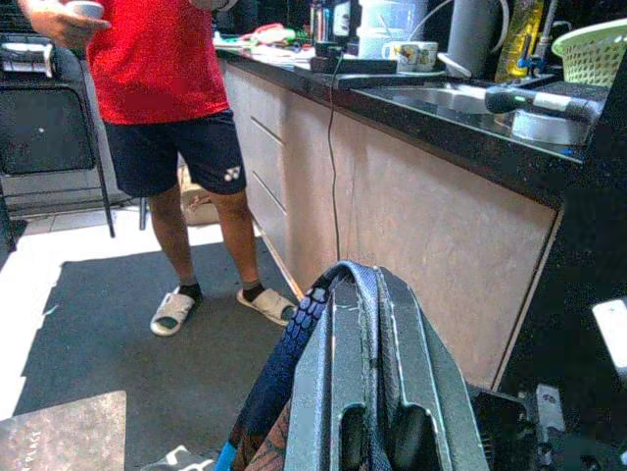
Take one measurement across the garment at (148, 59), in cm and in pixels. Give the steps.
True size ≈ 30.6 cm
Opposite edges: (91, 70), (213, 47)
Size in the image = √((213 - 91)² + (70 - 47)²) = 124 px
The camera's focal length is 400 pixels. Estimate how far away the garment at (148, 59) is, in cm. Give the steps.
Depth = focal length · true size / size in the image = 400 · 30.6 / 124 = 98.7 cm
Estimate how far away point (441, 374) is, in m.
0.073
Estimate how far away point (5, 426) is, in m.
0.954
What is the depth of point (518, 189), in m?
0.525
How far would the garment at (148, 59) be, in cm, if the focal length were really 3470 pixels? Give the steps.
Depth = focal length · true size / size in the image = 3470 · 30.6 / 124 = 856.3 cm
